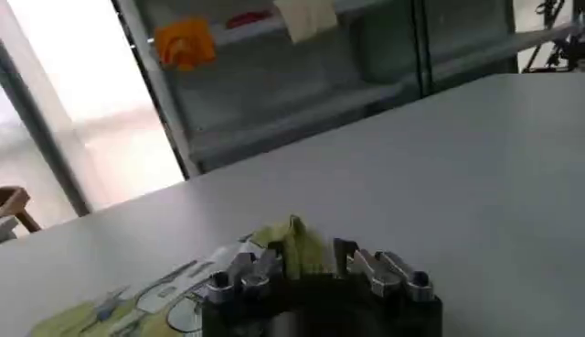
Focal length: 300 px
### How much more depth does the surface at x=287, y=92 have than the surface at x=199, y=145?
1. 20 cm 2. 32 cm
2

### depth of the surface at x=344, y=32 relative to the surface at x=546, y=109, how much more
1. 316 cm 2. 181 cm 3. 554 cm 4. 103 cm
4

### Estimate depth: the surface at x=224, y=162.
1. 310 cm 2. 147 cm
2

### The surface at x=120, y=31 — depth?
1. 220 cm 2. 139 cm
2

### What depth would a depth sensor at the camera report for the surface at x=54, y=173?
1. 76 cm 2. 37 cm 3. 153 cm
3

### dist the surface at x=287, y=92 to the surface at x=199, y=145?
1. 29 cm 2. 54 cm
2

